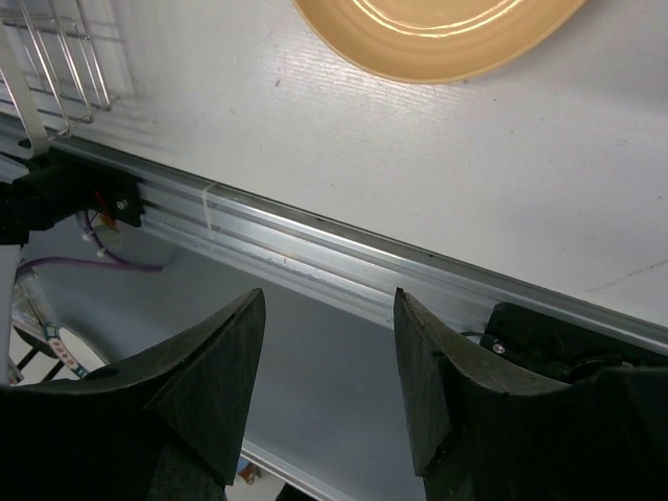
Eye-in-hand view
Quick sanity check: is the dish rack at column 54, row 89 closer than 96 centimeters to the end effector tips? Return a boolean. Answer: True
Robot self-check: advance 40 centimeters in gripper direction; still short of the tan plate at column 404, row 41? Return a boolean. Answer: False
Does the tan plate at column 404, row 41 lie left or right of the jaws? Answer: Right
